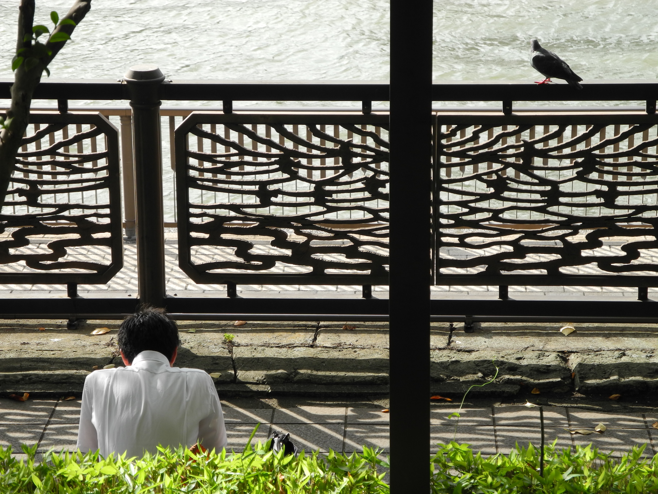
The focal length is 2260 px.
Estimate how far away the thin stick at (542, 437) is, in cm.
721.9
